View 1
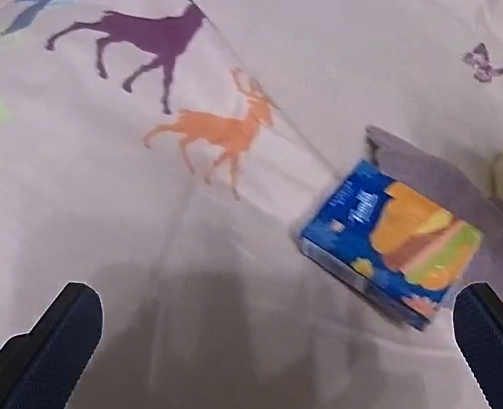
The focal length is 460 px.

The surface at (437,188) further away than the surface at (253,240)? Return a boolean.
True
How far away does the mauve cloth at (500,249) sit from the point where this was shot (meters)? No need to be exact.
0.22 m
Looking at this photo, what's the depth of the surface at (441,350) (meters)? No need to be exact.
0.21 m
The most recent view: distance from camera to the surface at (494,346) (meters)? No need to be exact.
0.09 m
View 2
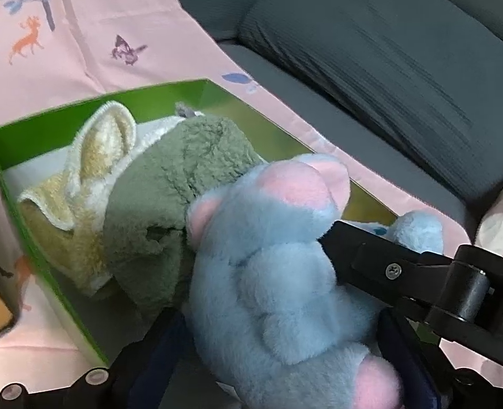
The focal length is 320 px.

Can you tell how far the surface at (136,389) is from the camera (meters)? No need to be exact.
0.07 m
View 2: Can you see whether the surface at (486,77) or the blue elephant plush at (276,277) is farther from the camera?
The surface at (486,77)
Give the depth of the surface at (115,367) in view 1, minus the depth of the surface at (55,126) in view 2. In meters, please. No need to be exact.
-0.03 m
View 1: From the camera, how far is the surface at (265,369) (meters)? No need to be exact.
0.18 m
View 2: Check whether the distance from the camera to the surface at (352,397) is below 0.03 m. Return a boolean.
False
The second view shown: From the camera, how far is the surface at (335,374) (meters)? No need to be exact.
0.07 m
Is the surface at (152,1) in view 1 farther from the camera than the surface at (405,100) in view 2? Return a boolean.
False
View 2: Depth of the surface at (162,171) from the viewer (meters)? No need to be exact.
0.12 m
